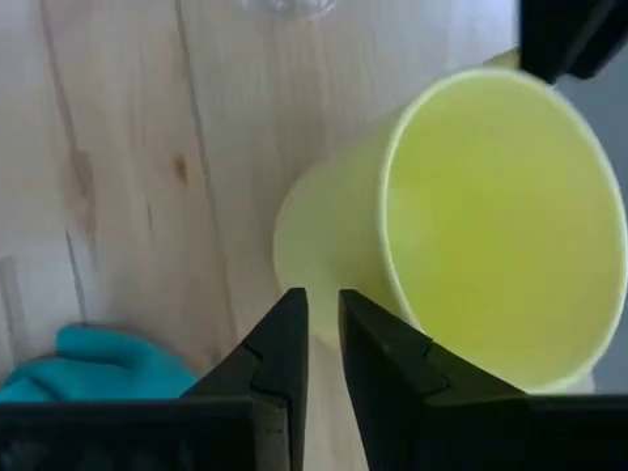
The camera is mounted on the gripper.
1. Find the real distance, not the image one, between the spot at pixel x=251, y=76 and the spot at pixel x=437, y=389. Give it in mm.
around 157mm
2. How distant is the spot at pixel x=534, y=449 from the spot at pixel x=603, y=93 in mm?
around 2114mm
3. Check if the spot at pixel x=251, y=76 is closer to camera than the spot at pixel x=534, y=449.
no
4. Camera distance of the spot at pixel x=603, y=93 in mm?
around 1731mm
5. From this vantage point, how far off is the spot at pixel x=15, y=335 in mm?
around 263mm
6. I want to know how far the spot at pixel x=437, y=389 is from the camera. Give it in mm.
around 62mm
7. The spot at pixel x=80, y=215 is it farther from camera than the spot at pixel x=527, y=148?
yes
